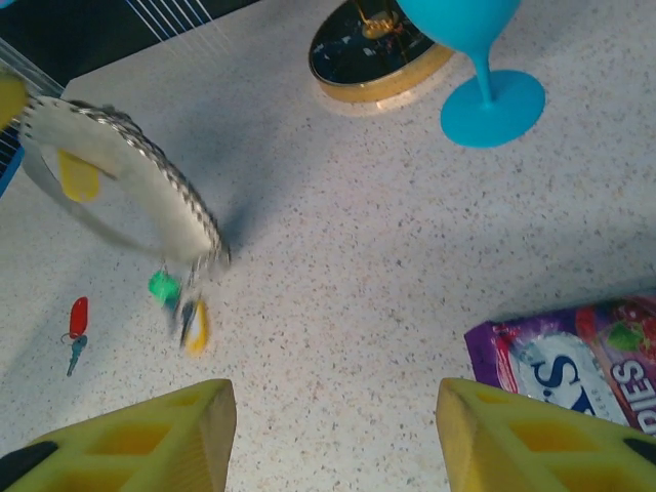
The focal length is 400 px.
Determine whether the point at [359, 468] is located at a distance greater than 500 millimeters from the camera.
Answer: no
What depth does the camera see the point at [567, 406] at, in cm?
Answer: 18.3 centimeters
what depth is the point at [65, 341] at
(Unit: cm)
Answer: 41.2 centimeters
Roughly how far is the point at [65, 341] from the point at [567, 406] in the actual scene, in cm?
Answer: 44.8 centimeters
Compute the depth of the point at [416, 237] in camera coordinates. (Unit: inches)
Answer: 11.2 inches
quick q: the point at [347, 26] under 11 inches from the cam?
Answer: no
